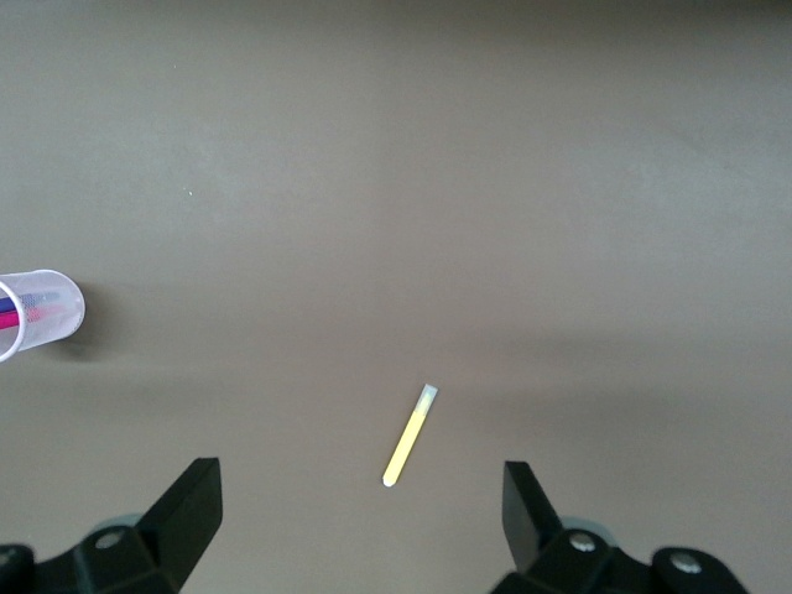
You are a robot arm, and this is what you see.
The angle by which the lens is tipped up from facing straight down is 6°.
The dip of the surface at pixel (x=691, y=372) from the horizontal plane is 0°.
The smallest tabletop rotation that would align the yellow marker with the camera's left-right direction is 66°.
